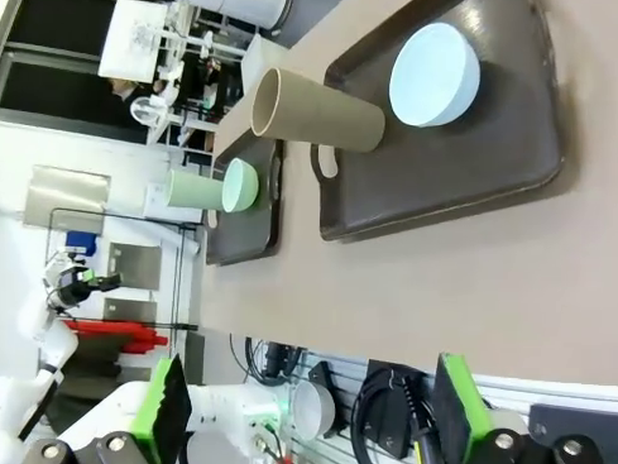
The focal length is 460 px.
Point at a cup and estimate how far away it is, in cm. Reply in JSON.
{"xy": [296, 109], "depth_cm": 51.8}
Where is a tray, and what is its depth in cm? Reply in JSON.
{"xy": [468, 166], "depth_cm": 45.7}
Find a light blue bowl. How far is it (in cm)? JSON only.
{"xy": [437, 67], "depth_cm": 43.6}
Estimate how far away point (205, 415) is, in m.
0.968
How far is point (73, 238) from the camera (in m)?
3.901
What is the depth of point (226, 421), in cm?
99.2
